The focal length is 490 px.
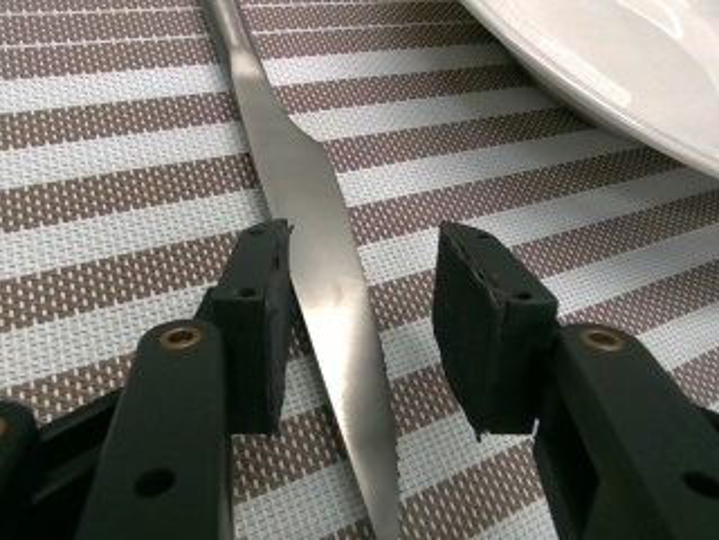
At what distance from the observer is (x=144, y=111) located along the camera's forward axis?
0.125 meters

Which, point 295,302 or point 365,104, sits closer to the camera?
point 295,302

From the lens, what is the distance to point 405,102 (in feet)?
0.505

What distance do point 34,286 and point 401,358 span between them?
80mm

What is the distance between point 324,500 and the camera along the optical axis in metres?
0.094

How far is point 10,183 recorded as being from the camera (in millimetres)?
106

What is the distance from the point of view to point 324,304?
107 millimetres

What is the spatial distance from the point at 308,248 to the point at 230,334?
0.046m

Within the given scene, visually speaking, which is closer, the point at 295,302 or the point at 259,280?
the point at 259,280

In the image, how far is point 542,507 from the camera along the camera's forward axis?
10.6 centimetres

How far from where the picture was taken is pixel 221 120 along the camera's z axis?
131 mm

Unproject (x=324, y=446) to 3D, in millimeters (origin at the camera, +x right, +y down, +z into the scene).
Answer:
(-7, 36, 99)

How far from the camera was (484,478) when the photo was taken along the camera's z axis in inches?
4.15

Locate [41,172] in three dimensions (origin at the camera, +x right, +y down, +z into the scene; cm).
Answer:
(-7.4, -2.3, 10.9)

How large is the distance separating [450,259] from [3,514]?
7.6 centimetres

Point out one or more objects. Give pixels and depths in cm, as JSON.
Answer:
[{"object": "table knife", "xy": [324, 280], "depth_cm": 11.0}, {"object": "striped placemat", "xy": [82, 192], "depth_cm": 11.0}]

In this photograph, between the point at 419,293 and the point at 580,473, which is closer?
the point at 580,473

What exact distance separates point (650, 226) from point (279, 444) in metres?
0.133
